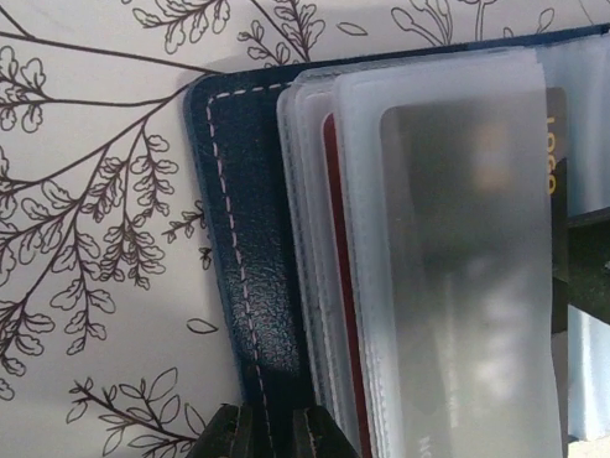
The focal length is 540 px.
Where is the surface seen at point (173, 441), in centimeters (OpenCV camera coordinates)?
(-2.3, 3.7, 9.0)

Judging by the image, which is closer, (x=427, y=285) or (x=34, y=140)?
(x=34, y=140)

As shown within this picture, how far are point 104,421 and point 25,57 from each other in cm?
5.7

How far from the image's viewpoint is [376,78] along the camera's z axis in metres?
0.09

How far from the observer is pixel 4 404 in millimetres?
76

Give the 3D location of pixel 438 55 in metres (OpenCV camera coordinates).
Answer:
(0.027, -0.035, 0.110)

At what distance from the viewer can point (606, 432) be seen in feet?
0.44

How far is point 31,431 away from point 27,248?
28 mm

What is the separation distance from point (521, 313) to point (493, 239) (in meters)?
0.02

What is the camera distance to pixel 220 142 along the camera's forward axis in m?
0.09

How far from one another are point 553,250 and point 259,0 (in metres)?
0.08

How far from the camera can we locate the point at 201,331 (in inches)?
3.57

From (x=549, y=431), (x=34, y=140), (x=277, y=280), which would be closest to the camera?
(x=34, y=140)

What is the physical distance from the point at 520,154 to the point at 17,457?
0.328 ft

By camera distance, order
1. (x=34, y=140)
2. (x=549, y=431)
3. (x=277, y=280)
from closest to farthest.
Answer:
1. (x=34, y=140)
2. (x=277, y=280)
3. (x=549, y=431)

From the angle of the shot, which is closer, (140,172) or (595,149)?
(140,172)

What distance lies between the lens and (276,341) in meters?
0.10

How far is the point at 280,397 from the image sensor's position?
3.82 inches

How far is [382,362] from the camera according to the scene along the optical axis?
0.09m

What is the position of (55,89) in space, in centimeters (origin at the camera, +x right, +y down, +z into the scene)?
(-3.6, -2.0, 7.5)

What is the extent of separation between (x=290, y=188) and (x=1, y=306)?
0.05 meters

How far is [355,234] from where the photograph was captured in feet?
0.29

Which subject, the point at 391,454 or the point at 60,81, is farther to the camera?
the point at 391,454
